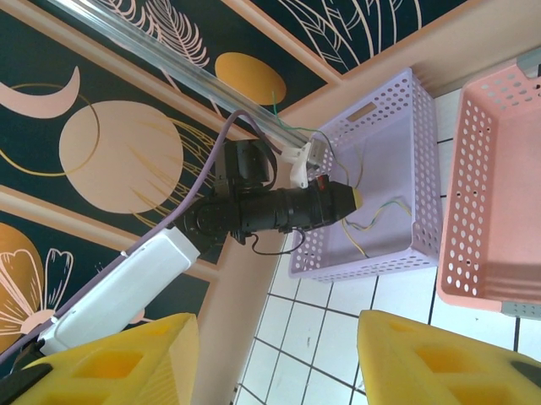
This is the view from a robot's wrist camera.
| the pink basket @ [489, 270] L/R | right |
| the pink basket @ [489, 270] camera distance | 39.6 cm |
